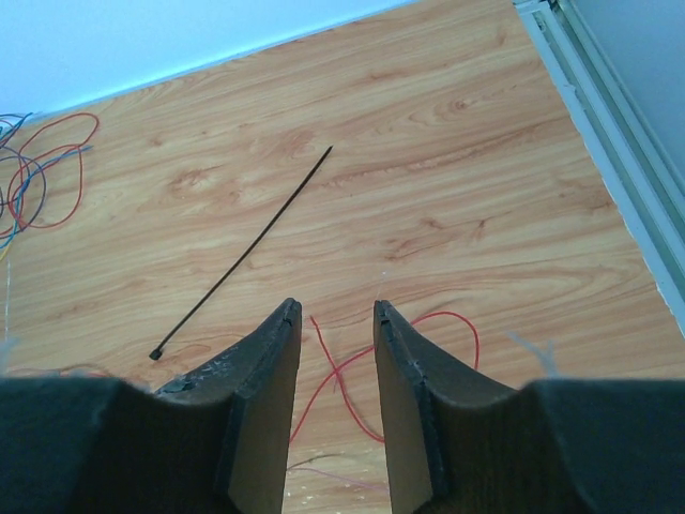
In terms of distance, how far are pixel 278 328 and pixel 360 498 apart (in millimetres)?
225

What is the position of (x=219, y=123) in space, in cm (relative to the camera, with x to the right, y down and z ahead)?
(-12.7, -13.9, 44.1)

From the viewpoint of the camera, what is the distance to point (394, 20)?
444 mm

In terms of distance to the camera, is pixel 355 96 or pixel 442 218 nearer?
pixel 442 218

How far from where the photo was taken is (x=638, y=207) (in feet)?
1.099

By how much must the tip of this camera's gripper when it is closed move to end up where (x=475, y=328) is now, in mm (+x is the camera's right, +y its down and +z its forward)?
(107, 35, 158)

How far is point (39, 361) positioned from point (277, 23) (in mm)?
426

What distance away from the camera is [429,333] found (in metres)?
0.313

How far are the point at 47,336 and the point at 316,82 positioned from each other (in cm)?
36.0

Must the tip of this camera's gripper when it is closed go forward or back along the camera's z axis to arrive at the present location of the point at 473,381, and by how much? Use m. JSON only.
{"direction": "back", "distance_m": 0.072}

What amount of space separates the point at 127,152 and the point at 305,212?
0.229 meters

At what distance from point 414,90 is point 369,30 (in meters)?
0.102

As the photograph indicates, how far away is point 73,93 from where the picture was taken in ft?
1.664

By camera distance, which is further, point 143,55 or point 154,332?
point 143,55

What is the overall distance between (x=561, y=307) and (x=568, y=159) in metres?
0.129

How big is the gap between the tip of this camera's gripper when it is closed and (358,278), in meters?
0.194

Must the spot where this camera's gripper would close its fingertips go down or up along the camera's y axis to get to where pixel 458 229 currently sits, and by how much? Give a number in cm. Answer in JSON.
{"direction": "up", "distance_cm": 4.0}

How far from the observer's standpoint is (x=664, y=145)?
0.371 metres

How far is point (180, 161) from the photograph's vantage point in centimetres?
43.3

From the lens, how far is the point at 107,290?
1.278ft

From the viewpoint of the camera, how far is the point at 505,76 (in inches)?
15.23

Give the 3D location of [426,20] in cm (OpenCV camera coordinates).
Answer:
(9.2, -24.6, 43.5)

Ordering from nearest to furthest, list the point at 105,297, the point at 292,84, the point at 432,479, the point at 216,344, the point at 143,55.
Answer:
the point at 432,479 < the point at 216,344 < the point at 105,297 < the point at 292,84 < the point at 143,55

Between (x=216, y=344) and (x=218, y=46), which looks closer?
(x=216, y=344)

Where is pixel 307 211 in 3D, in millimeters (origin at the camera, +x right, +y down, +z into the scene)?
(-29, -39, 376)

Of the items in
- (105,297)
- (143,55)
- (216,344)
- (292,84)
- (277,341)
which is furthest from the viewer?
(143,55)

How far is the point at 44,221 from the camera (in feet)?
1.447
